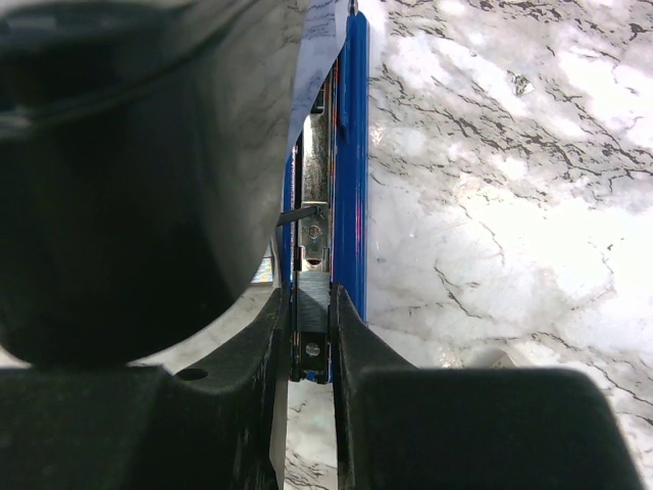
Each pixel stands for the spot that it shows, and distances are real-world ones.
What's the length of the vector from the point at column 552, row 394 to the point at column 583, row 157? Tell me briefly. Around 6.0 in.
Depth estimate for the point at column 419, row 178, please. Tell me briefly. Its depth is about 6.5 in.
Can you measure the point at column 356, row 210 to the point at column 419, row 178? Tell me briefly. Close to 1.2 in.
depth check: the point at column 583, row 157 beyond the point at column 552, row 394? True or false? true
Looking at this photo, what's the depth of the point at column 506, row 40? Tell me briefly. Roughly 6.0 in from the viewpoint.
What's the distance from my viewpoint to the point at column 356, row 210? Tell me briefly. Estimated at 6.1 in.
How far is the point at column 346, row 265 from where the picture was taken? Tell me briefly. It's about 6.2 in away.
In this picture, how far from the camera is the point at column 586, row 241? Tell me briefly. About 6.2 in from the camera.
